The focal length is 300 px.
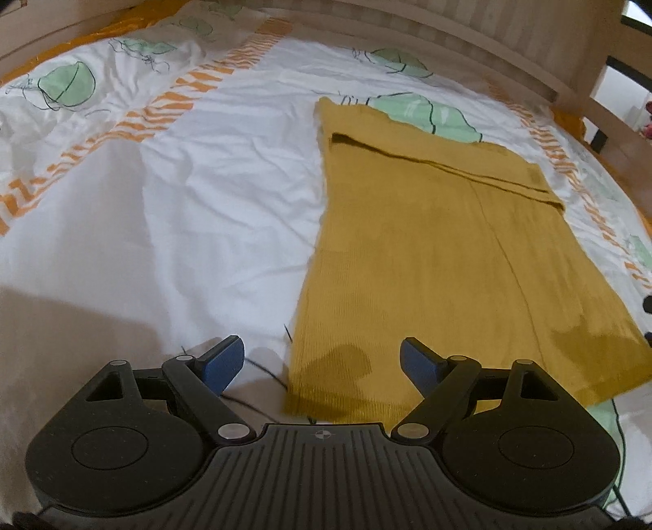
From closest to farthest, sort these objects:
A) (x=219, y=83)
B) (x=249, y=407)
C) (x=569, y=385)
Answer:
(x=249, y=407), (x=569, y=385), (x=219, y=83)

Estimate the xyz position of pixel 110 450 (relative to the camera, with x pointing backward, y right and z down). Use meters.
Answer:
(-0.044, -0.045, 0.038)

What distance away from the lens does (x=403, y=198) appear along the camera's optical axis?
28.8cm

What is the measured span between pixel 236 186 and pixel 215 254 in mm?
85

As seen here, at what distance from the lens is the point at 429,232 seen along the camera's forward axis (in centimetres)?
26.0

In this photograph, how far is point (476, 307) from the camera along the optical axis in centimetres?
21.1

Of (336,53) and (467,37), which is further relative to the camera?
(467,37)

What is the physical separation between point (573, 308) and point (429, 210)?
185 millimetres

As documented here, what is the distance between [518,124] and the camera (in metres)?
0.64

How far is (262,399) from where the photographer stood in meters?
0.15

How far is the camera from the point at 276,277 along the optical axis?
19.5 cm

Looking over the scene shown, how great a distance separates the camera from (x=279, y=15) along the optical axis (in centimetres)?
83.5

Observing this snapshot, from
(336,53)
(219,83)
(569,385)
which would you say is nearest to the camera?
(569,385)

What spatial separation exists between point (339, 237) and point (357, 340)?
3.42 inches

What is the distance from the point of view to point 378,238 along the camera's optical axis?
239mm

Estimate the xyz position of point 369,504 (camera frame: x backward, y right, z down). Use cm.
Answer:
(-4.0, 0.8, 4.0)

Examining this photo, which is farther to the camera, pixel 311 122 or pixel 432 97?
pixel 432 97

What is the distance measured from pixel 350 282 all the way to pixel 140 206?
0.505ft

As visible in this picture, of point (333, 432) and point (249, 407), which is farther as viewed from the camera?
point (249, 407)

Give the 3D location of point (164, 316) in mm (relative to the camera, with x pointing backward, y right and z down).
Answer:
(-137, -79, 23)

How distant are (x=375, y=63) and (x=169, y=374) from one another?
0.89 metres

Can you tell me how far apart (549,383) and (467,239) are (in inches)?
8.65

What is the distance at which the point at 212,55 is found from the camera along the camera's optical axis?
0.54 meters
